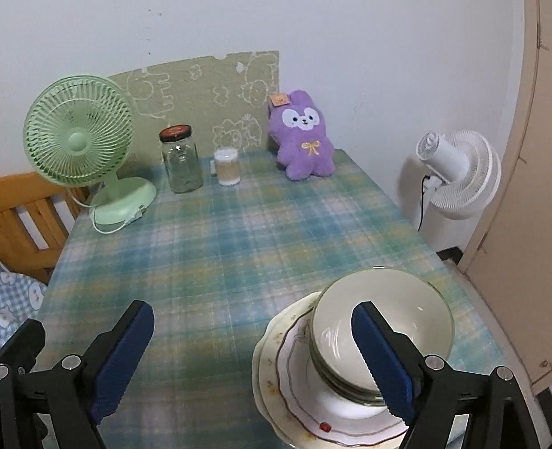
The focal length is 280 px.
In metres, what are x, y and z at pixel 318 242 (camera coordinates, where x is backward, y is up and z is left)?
(-0.464, -0.030, -0.072)

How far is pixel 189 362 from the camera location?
29.9 cm

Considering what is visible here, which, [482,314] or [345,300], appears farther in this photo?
[482,314]

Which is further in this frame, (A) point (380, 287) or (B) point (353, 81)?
(B) point (353, 81)

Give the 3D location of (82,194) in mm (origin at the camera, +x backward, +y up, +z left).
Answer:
(-612, 84, 517)

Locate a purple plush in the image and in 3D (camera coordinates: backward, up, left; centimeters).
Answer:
(303,137), at (-59.2, 19.2, -6.4)

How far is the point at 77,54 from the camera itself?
1.403 feet

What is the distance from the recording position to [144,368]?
0.286m

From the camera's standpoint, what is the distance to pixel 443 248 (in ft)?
4.241

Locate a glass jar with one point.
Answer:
[180, 164]

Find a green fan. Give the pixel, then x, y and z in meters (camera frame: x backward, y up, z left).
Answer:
[83, 146], at (-0.363, 0.131, 0.313)

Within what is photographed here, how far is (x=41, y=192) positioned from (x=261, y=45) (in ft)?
2.295

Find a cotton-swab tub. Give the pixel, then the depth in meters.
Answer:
[228, 166], 0.579 meters

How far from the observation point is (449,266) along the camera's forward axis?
4.332 ft

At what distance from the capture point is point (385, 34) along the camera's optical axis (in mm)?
578

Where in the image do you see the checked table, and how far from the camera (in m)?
(236, 263), 0.431 m

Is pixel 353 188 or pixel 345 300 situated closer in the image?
pixel 345 300

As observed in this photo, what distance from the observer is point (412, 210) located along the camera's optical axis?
1018 millimetres

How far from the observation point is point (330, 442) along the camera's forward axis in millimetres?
190

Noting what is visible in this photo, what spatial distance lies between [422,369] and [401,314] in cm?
17.9

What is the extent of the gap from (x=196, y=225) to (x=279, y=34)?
477mm

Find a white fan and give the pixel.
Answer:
(457, 173)

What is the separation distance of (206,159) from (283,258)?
0.389m
